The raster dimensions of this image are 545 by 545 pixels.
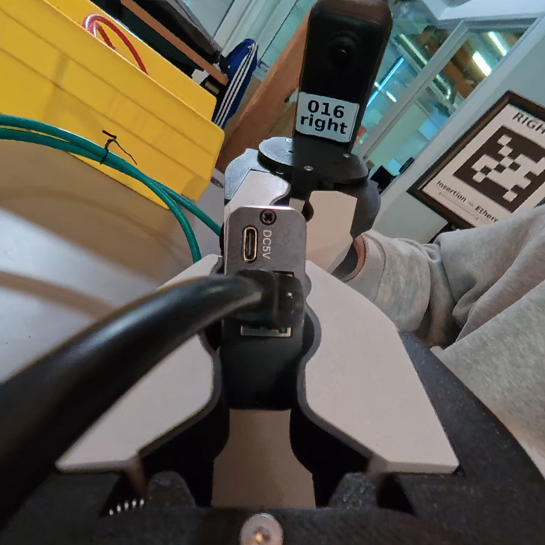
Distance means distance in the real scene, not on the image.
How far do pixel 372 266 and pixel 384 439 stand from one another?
1.042 feet

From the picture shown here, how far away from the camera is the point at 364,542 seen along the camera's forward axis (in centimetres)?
4.8

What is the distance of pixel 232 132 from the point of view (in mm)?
2773

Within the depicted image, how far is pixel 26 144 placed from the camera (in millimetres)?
312

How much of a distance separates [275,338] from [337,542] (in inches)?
2.00

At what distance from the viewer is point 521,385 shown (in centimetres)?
30.5

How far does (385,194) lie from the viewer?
10.547ft

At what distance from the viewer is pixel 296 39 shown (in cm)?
256.6

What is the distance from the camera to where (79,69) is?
30.6 cm

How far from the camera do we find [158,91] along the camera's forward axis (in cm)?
32.1

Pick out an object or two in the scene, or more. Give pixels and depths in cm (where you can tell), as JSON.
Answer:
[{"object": "switch", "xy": [264, 253], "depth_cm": 9.7}, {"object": "black cable", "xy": [95, 352]}]

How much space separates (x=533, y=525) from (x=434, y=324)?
1.278ft

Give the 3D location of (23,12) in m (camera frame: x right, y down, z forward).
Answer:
(-0.186, -0.192, 0.280)

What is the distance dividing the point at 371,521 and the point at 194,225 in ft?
1.255

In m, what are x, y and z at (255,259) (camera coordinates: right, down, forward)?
(-0.004, -0.003, 0.097)
